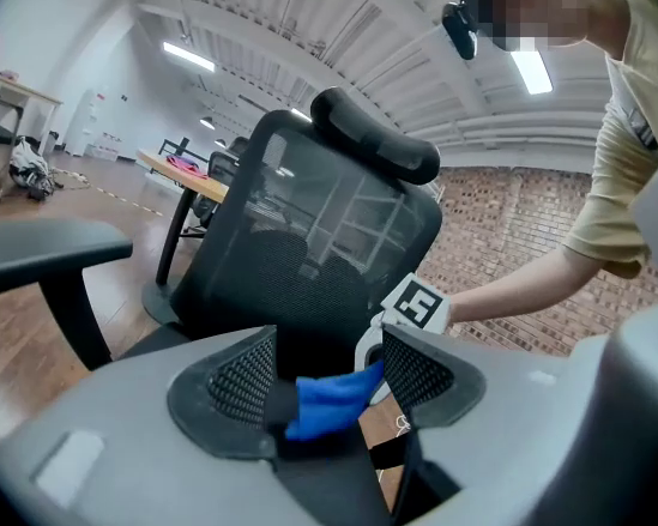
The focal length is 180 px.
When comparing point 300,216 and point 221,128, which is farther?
point 221,128

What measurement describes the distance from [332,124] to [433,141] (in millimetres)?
2477

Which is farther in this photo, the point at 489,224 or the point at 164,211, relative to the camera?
the point at 164,211

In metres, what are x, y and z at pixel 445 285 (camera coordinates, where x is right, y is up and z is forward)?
(1.192, -0.256, 1.687)

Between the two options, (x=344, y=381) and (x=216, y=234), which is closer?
(x=344, y=381)

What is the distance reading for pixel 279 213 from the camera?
1.114 feet

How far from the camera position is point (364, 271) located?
0.385m

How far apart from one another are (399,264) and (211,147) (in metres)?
6.642

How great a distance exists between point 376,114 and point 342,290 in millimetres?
3107

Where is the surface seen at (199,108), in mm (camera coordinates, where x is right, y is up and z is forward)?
(-3881, 4469, 3491)

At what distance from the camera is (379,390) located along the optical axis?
0.729 feet

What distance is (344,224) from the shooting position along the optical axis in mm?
373

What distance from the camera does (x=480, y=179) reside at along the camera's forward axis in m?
1.583

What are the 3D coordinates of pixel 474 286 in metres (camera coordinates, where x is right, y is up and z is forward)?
(1.348, -0.255, 1.435)

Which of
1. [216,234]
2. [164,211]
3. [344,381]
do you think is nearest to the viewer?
[344,381]

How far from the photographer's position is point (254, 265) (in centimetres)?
32.7

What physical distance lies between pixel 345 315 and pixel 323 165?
0.328 metres

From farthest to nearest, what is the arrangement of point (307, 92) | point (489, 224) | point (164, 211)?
point (307, 92) → point (164, 211) → point (489, 224)

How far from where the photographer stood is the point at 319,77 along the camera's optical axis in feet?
5.685

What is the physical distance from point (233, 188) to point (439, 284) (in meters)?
1.998

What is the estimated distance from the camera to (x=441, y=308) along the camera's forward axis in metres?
0.203

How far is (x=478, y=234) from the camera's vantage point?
1.511m

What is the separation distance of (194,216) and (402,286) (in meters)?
3.185
